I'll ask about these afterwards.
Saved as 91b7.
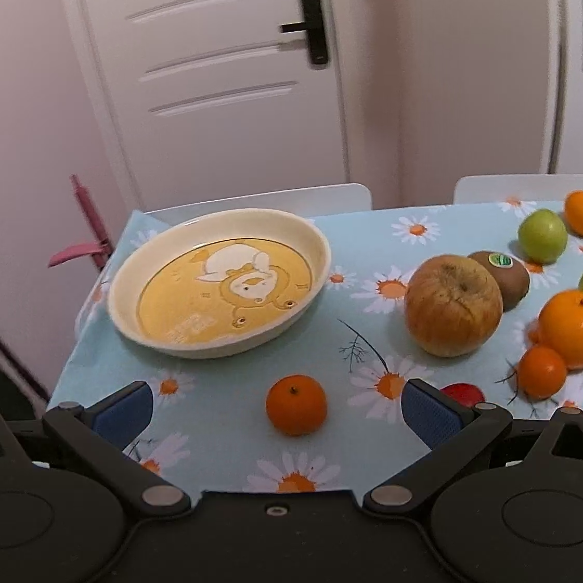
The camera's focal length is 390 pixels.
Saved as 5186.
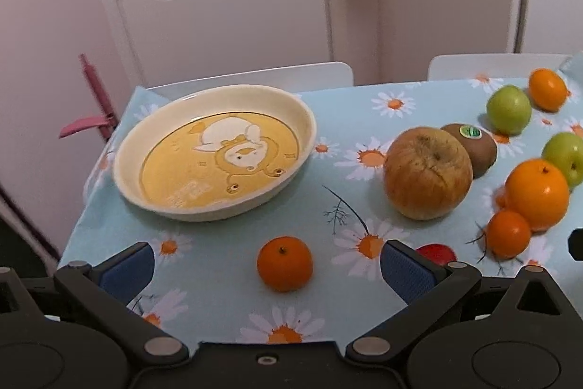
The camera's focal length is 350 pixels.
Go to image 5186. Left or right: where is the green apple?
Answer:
right
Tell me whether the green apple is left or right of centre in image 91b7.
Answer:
right
